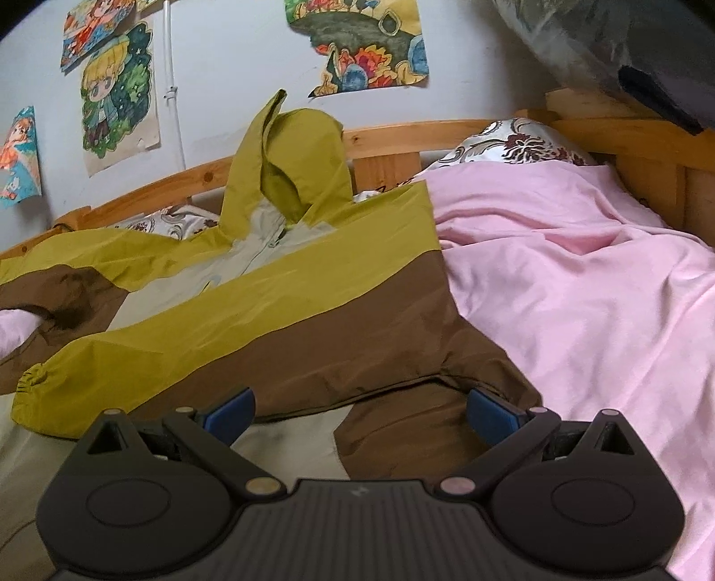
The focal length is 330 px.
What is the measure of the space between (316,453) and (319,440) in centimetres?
1.1

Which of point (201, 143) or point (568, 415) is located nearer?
point (568, 415)

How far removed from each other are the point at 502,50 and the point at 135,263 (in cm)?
78.7

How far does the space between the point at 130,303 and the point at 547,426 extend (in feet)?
1.59

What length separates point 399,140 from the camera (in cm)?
52.0

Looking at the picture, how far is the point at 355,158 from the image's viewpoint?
53.5 cm

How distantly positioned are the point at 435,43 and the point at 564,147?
0.36 metres

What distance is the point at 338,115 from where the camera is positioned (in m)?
0.56

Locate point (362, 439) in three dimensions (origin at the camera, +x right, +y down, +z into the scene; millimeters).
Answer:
(0, 72, 175)

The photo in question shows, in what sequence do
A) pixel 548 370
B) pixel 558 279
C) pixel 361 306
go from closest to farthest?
1. pixel 548 370
2. pixel 558 279
3. pixel 361 306

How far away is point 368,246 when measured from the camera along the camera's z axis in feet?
1.09

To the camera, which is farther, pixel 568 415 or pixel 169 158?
pixel 169 158

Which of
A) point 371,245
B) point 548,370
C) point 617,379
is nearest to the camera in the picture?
point 617,379

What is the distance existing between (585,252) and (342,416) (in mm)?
241

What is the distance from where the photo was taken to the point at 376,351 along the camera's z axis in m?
0.23

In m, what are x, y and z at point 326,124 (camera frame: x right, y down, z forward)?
(-0.058, -0.299, 0.477)

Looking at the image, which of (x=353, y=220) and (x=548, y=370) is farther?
(x=353, y=220)

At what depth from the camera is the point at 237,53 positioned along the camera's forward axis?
495 millimetres

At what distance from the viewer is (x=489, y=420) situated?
0.11 meters

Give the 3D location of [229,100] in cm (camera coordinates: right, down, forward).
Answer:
(-27.2, -43.0, 54.3)

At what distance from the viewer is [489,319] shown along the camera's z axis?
0.24 m

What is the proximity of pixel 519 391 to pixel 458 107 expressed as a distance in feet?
1.96

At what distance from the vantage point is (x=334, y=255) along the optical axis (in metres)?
0.34
